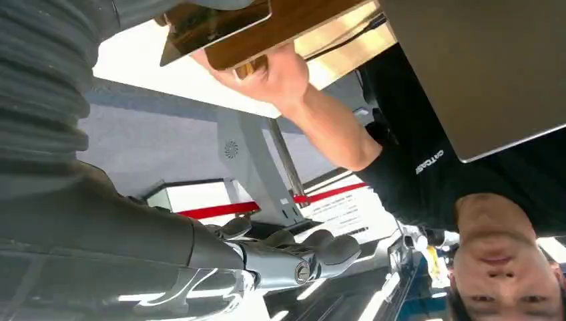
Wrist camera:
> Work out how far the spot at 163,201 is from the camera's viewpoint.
3.3 m
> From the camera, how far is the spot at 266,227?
1.4 m
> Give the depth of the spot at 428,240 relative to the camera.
1.8 m
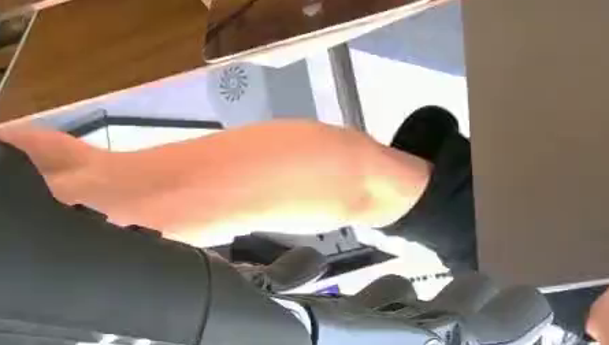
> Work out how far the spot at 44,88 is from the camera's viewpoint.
0.2 m
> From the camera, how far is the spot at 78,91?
0.2 m
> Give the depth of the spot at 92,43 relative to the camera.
0.2 m
